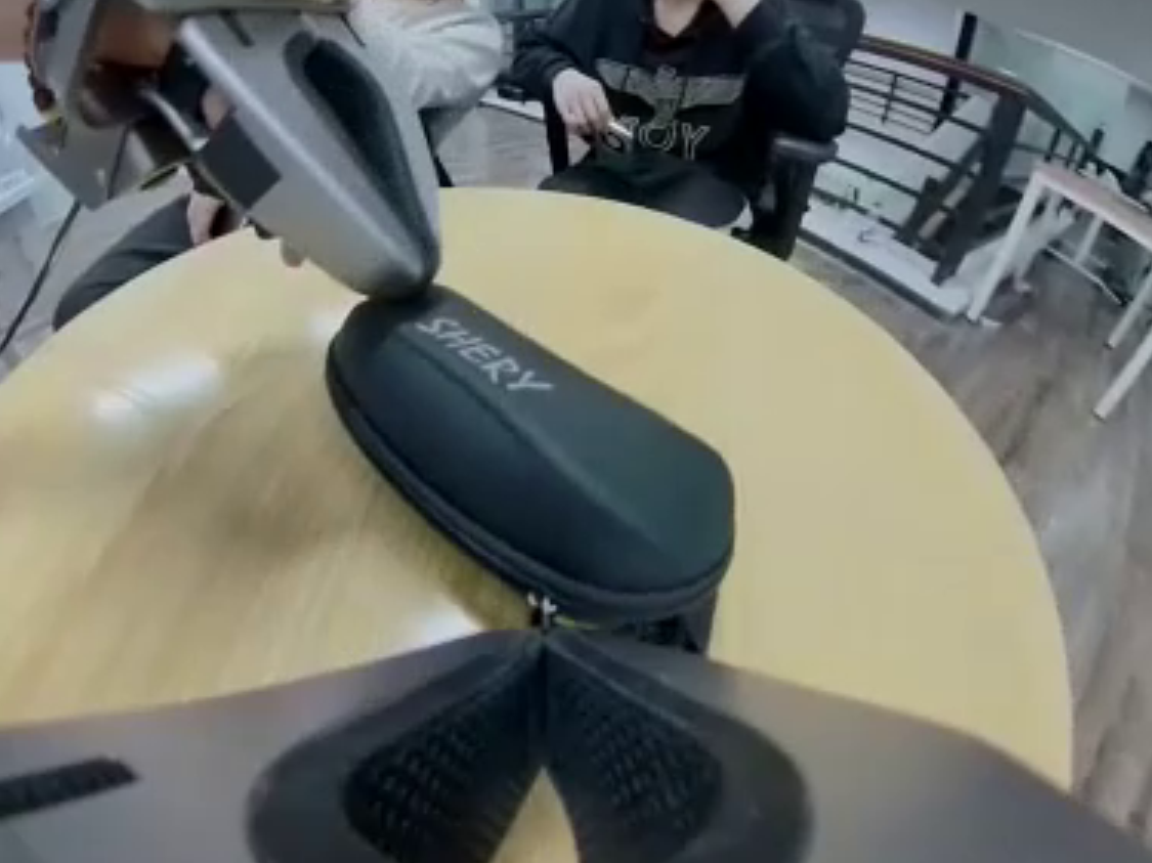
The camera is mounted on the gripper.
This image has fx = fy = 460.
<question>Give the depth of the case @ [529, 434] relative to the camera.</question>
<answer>roughly 126 millimetres</answer>
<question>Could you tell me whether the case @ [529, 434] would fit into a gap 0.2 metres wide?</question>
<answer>yep</answer>
